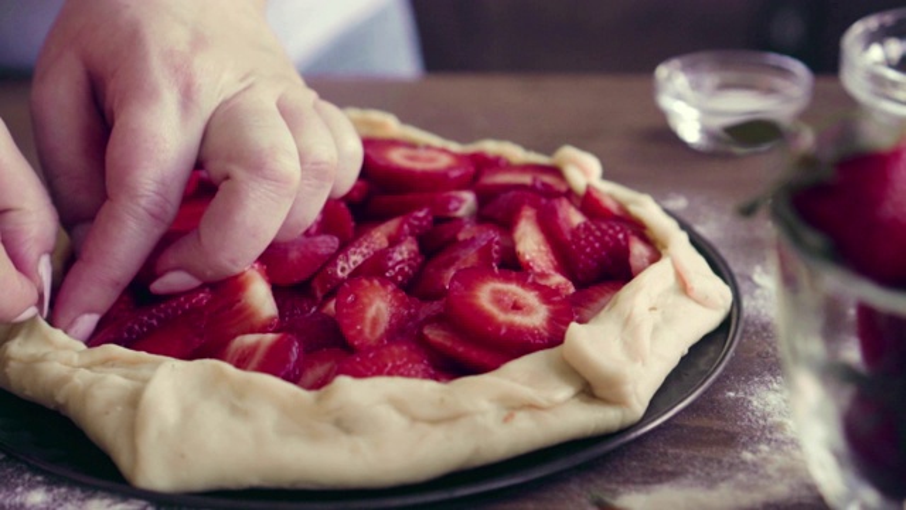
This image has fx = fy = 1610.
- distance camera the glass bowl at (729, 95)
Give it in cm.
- 75.2 centimeters, roughly.
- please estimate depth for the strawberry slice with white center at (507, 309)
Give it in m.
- Close to 0.484 meters.
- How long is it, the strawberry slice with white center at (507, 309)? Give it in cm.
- Around 3.7 centimeters long.
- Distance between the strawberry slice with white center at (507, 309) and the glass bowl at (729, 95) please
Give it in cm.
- Estimated: 30.5 centimeters.
